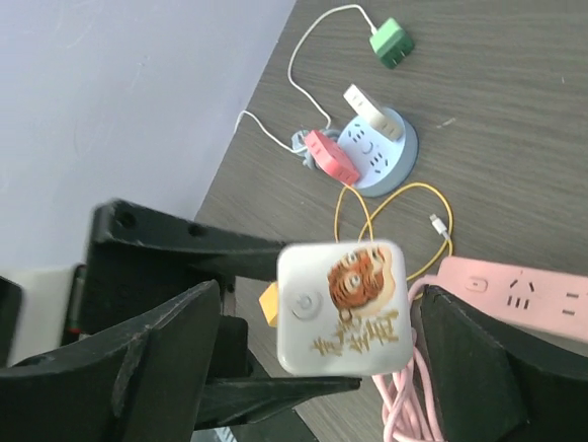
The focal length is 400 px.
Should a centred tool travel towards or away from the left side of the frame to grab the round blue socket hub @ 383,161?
Away from

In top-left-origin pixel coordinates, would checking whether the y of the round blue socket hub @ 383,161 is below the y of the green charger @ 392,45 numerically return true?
No

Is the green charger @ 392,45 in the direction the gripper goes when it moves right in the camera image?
Yes

